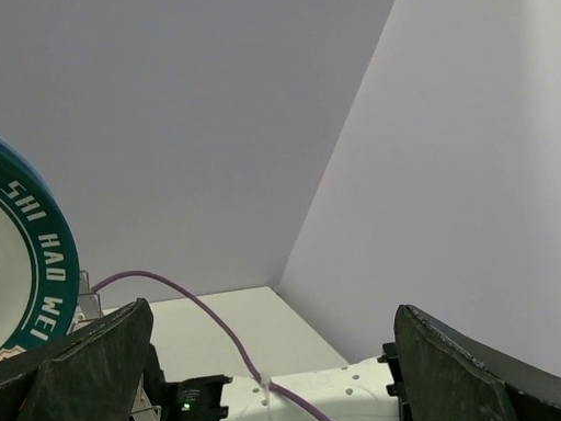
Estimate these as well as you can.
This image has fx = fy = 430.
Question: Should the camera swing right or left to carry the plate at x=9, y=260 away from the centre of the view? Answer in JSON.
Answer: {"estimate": "right"}

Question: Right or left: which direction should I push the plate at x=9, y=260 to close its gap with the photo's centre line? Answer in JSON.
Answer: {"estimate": "right"}

